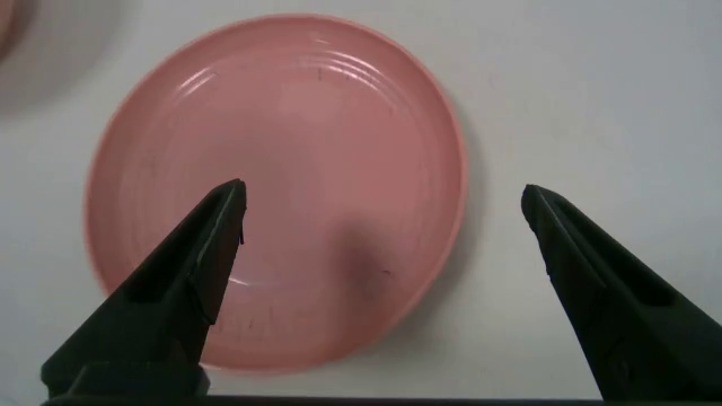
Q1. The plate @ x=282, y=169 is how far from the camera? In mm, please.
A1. 195

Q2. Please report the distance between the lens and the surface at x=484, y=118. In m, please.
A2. 0.203

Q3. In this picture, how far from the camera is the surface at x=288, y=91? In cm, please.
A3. 21.1

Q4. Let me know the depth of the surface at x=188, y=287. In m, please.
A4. 0.082

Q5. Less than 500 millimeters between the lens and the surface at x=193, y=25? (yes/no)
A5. Yes

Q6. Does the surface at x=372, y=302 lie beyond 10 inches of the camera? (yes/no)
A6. No

